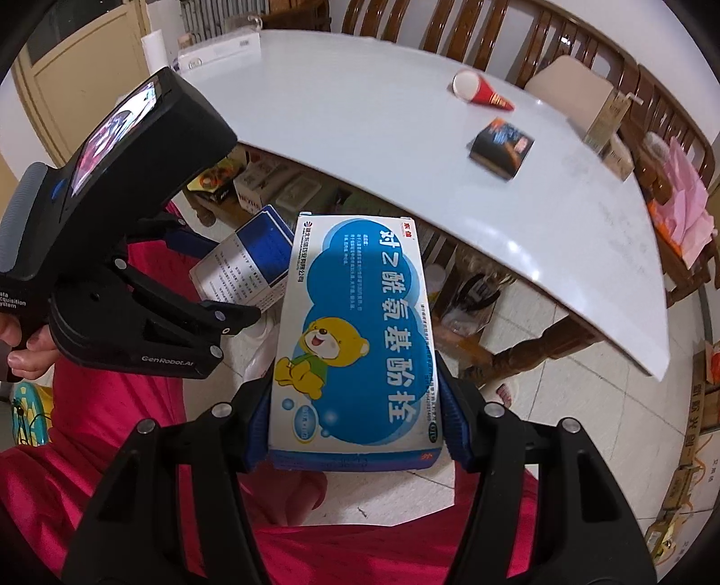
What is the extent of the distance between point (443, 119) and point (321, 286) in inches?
10.96

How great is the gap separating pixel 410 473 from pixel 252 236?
631 mm

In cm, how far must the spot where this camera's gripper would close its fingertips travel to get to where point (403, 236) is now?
6.5

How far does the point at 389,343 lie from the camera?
10.0cm

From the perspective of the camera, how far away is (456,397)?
0.275ft

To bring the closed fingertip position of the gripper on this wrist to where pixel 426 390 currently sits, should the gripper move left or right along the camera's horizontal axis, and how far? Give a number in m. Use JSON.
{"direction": "right", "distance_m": 0.022}

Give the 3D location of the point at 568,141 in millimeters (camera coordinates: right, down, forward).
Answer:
(337, -240, 306)

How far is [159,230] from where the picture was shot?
0.147m

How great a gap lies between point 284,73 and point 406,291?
1.374ft

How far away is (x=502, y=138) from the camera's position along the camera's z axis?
22.3 centimetres

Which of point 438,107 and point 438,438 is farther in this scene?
point 438,107

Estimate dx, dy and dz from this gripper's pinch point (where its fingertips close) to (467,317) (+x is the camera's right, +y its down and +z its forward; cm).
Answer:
(19.4, 1.6, 34.9)

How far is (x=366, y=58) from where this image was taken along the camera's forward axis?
1.203 ft

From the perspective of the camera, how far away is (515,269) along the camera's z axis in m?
0.195

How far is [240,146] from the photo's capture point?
0.831 feet

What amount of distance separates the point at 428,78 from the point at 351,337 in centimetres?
43.8

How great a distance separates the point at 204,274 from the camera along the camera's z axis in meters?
0.186

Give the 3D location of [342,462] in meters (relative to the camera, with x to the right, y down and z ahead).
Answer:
(-0.006, 0.059, 0.081)

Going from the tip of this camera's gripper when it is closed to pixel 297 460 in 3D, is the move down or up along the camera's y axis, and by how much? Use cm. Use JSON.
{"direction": "down", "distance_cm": 2.2}

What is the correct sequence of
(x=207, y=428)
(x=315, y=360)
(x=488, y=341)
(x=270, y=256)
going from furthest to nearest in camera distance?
(x=488, y=341) → (x=270, y=256) → (x=315, y=360) → (x=207, y=428)

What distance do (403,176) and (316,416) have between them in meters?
0.200

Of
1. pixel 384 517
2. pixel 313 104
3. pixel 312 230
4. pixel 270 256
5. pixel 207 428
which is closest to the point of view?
pixel 207 428

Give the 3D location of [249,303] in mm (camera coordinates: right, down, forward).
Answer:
(-76, 10, 178)

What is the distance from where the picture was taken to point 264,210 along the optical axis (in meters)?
0.196

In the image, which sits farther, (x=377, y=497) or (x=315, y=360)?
(x=377, y=497)

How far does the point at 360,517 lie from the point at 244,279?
0.635m

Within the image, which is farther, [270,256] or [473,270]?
[473,270]
